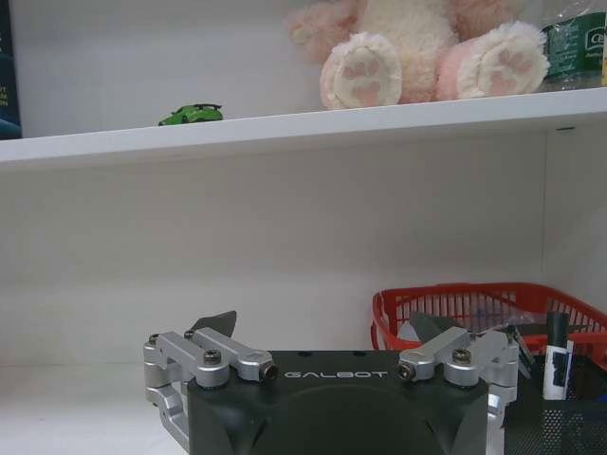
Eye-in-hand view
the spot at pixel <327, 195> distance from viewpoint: 54.5 cm
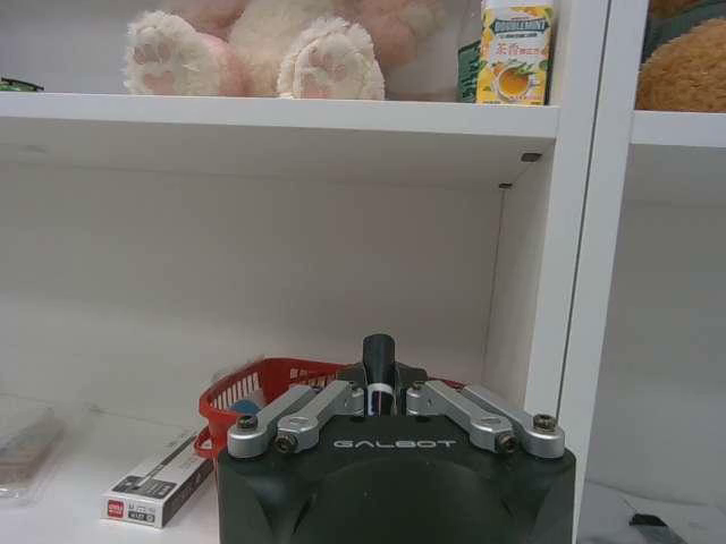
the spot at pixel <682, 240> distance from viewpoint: 44.5 cm
